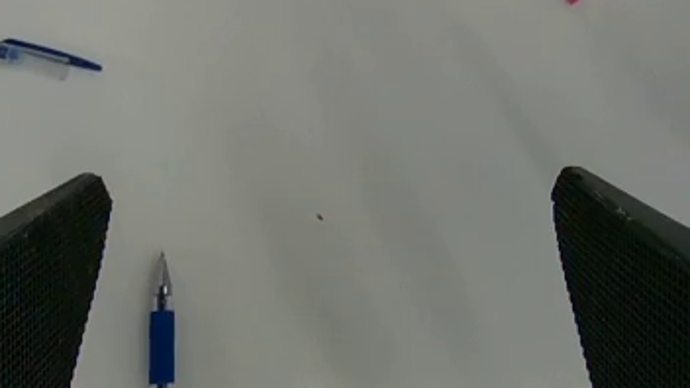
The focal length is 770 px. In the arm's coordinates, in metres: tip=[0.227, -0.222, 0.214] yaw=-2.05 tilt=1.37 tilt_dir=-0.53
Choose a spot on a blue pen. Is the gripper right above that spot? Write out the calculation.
Blue pen: pixel (161, 304)
Going straight down, the gripper lands at: (223, 354)
Error right in the image ≈ -0.028 m
Error up in the image ≈ 0.018 m
Image right, in the arm's axes = (cos(yaw), sin(yaw)) = (cos(-2.05), sin(-2.05)) = (-0.461, -0.887)
Image up, in the arm's axes = (-sin(yaw), cos(yaw)) = (0.887, -0.461)
Move = error right · image right + error up · image up = -0.028 · (-0.461, -0.887) + 0.018 · (0.887, -0.461) = (0.029, 0.017) m
Target = tip + move = (0.227, -0.222) + (0.029, 0.017) = (0.256, -0.205) m
Distance to move = √(0.029² + 0.017²) = 0.034 m
Lined up (within 0.02 m)? 0.034 ≥ 0.02, so no
